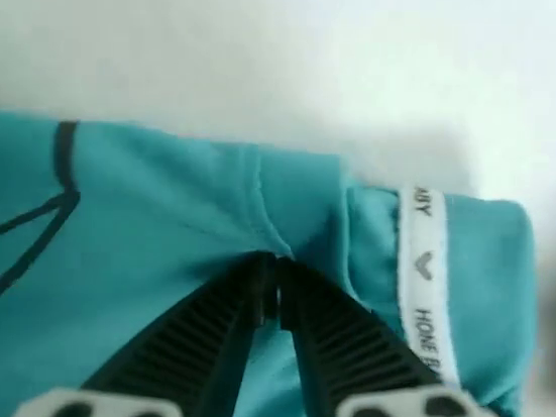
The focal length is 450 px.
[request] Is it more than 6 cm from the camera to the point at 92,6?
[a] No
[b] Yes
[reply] [b] Yes
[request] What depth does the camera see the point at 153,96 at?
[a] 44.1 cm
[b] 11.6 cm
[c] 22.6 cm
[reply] [b] 11.6 cm
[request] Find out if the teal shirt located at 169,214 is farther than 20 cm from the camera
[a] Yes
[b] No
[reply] [b] No
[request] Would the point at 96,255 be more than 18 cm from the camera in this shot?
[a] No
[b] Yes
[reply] [a] No
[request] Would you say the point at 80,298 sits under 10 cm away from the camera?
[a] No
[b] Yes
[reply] [a] No
